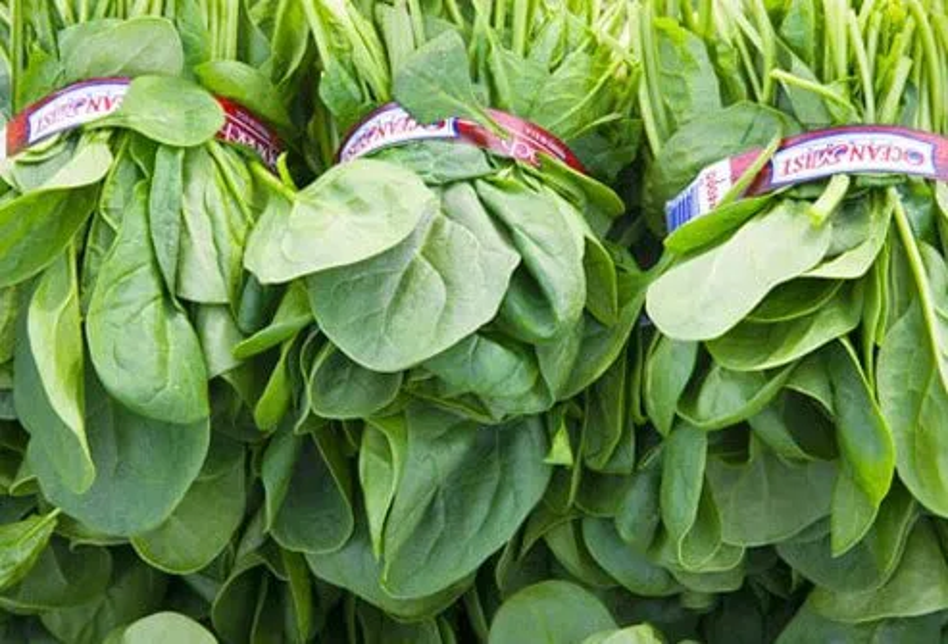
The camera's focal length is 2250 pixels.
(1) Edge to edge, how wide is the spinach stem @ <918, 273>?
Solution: 0.4cm
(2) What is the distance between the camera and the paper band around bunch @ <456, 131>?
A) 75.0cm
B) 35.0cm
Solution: A
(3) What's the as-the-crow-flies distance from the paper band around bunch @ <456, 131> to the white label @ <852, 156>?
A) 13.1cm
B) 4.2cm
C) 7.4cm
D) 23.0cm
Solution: A
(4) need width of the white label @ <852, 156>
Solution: 1.3cm
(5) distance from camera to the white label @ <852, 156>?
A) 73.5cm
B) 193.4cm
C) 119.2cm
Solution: A
